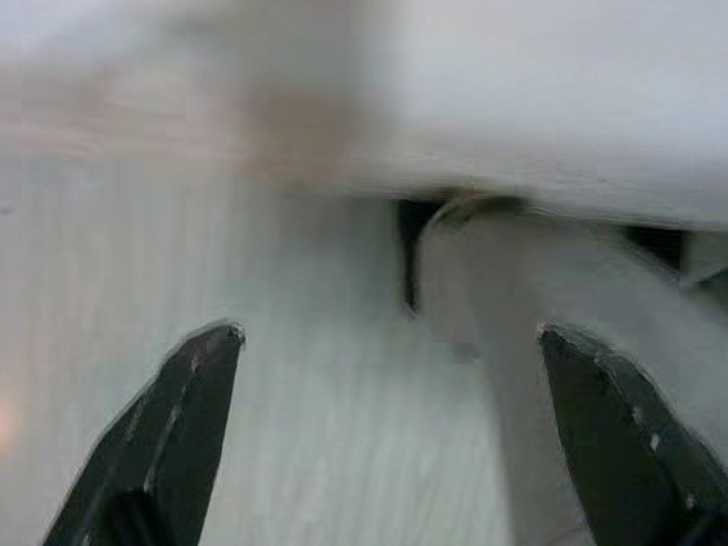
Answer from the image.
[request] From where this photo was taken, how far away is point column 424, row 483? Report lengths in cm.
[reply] Close to 67.7 cm.
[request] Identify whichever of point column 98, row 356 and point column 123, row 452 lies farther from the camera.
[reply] Point column 98, row 356 is the more distant one.
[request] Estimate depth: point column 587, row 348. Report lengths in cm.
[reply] I'd estimate 9.8 cm.
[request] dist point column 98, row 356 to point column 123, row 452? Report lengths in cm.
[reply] Straight line: 59.1 cm.
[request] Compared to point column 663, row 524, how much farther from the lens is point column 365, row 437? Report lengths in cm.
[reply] 58.2 cm.
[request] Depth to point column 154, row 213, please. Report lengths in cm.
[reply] 56.0 cm.
